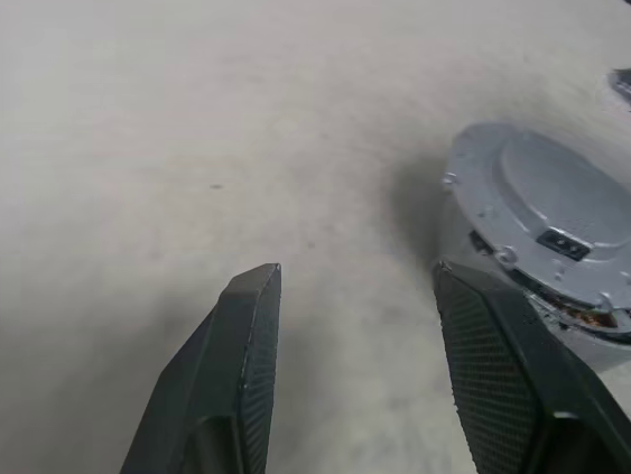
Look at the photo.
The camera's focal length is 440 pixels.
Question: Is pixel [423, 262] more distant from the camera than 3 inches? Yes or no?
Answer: Yes

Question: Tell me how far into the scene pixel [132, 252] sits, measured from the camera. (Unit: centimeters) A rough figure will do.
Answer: Roughly 15 centimeters from the viewpoint.

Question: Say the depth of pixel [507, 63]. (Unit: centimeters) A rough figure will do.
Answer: About 34 centimeters from the camera.

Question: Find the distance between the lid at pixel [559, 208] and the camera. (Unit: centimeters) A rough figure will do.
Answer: Its depth is about 15 centimeters.

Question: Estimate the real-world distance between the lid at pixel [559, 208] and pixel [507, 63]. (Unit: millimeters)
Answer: Close to 233 millimeters.

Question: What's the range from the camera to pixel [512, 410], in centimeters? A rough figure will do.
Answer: It's 7 centimeters away.

